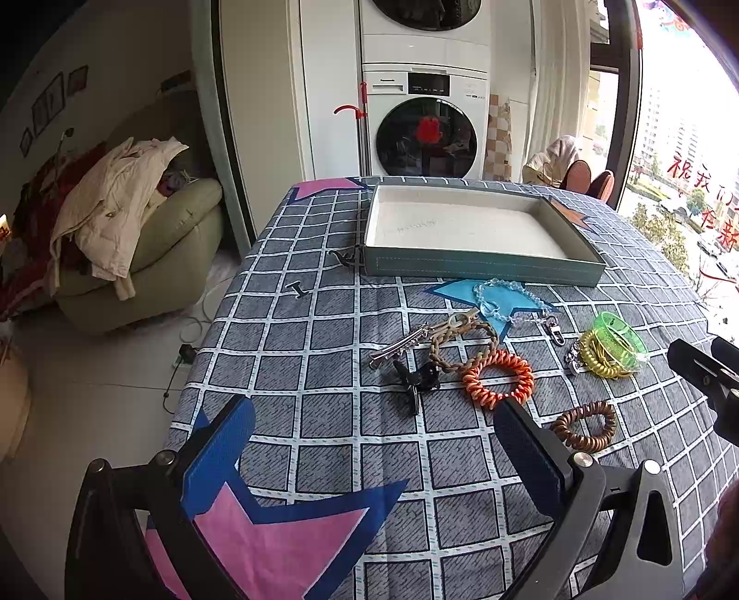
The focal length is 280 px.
Relative to the camera, the spot at (372,271) sits at a depth of 291 mm.
In this image, the depth of the spot at (500,487) is roughly 140 mm.
Measured from the camera, the spot at (278,388) is 206 mm away.
